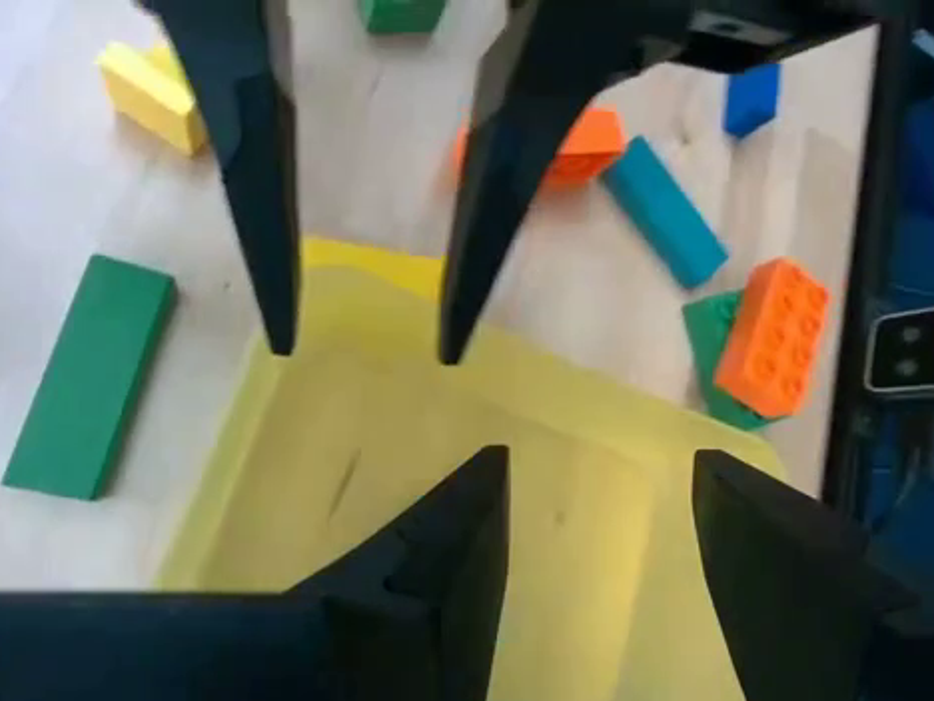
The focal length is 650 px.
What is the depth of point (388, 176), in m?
0.261
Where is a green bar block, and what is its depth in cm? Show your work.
Pixel: (124, 300)
Edges: (50, 493), (138, 266)
Apparent span = sqrt((138 - 50)^2 + (493 - 266)^2) = 243 px
True span ≈ 7.3 cm
Distance from the camera = focal length * true span / apparent span = 650 * 7.3 / 243 = 19.5 cm
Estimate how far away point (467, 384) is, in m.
0.260
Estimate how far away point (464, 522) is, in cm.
7.5
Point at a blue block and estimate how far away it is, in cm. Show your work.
Pixel: (637, 180)
Edges: (641, 231), (686, 198)
Apparent span = sqrt((686 - 641)^2 + (231 - 198)^2) = 56 px
True span ≈ 2.7 cm
Distance from the camera = focal length * true span / apparent span = 650 * 2.7 / 56 = 31.3 cm
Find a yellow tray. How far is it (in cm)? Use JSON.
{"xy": [354, 410], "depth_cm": 24.1}
